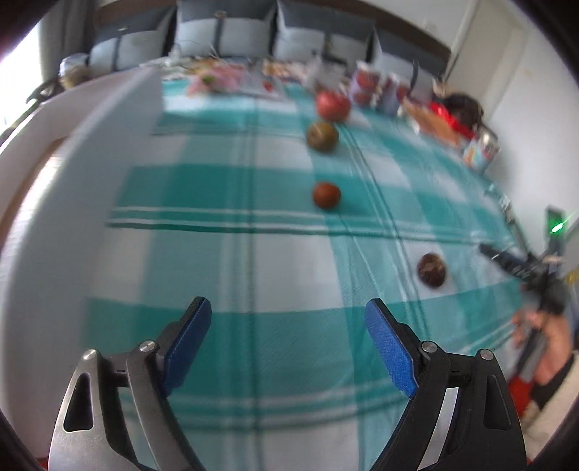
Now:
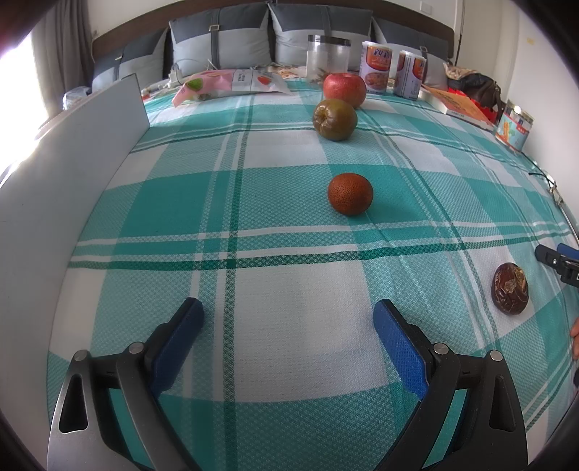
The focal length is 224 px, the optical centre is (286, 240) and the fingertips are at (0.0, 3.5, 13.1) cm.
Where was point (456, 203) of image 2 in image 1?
[401, 208]
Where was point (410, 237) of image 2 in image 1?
[362, 227]
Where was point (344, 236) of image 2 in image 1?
[319, 221]
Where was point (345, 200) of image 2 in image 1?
[322, 200]
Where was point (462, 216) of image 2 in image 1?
[404, 218]
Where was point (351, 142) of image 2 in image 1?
[331, 154]
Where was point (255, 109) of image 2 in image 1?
[260, 113]
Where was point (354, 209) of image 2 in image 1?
[328, 206]
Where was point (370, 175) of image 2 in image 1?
[341, 182]
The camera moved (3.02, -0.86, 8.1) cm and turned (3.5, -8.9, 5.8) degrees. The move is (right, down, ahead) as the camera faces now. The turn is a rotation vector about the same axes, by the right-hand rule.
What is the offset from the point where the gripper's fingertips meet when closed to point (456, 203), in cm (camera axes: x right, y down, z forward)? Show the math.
Same point in image 1: (401, 208)
Lens distortion: too large to triangulate
Estimated depth ≈ 16.3 cm
Right of the camera ≈ 15.8 cm
Down from the camera ≈ -3.4 cm
Offset = (right, down, depth) - fingertips = (15.8, -3.4, 16.3) - (0.0, 3.5, 13.1) = (15.8, -6.9, 3.2) cm
Between the fingers? no
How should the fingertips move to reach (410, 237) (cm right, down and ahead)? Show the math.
Same point in image 1: (362, 227)
Lens distortion: too large to triangulate
Estimated depth ≈ 13.8 cm
Right of the camera ≈ 8.5 cm
Down from the camera ≈ -0.2 cm
Offset = (right, down, depth) - fingertips = (8.5, -0.2, 13.8) - (0.0, 3.5, 13.1) = (8.5, -3.7, 0.7) cm
Between the fingers? no
